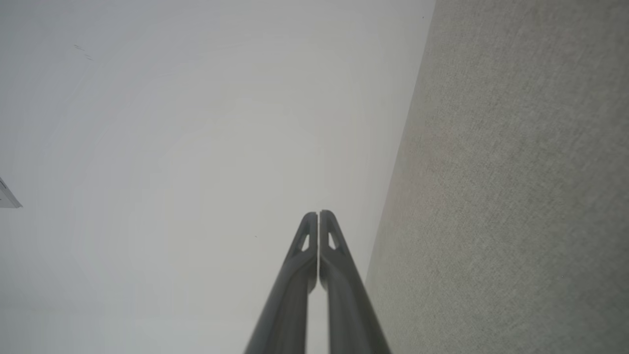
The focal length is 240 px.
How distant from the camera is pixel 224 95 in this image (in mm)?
477

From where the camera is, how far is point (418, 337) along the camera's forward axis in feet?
0.948

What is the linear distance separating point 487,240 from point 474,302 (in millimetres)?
56

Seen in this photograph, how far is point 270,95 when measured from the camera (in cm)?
48.0

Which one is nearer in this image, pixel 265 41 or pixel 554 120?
pixel 554 120

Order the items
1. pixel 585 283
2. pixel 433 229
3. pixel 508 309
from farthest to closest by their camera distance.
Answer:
pixel 433 229
pixel 508 309
pixel 585 283

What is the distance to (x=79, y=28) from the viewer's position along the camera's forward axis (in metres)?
0.412

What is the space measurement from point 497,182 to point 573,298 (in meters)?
0.081

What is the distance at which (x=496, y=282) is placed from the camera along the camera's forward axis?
17.4 centimetres

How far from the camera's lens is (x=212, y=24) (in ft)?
1.396

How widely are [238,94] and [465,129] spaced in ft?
1.328

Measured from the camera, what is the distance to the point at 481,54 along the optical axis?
20.0cm

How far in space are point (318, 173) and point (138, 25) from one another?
43.4 centimetres

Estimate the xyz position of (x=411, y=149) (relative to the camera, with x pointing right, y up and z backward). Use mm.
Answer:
(136, 37, -342)

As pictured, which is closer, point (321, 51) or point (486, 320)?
point (486, 320)

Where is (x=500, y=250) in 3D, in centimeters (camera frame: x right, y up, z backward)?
(13.3, -5.4, -17.1)

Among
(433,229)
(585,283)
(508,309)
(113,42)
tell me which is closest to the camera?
(585,283)

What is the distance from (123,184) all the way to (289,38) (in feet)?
1.596

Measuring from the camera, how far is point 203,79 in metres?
0.462

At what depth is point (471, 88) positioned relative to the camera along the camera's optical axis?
212 millimetres

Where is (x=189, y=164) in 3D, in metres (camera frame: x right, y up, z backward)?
(-0.275, 0.024, -0.532)

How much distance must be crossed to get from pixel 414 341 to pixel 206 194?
48.6 cm

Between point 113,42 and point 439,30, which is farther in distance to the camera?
point 113,42
